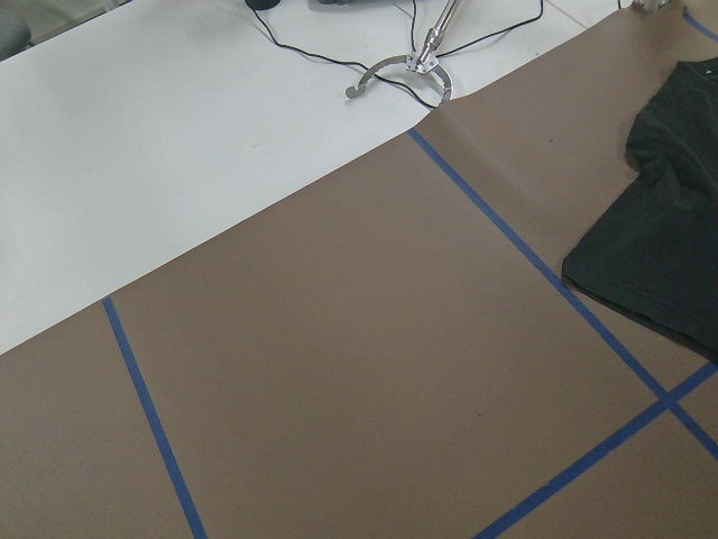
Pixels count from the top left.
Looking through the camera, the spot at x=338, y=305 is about 53.5 cm away.
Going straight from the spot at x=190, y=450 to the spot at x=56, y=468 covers 12.8 cm.
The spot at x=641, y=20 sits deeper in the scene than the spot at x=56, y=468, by 20.3 cm.
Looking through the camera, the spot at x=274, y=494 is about 45.4 cm away.
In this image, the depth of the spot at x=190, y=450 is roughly 48.0 cm.
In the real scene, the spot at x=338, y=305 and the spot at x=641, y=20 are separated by 56.1 cm, point to point.
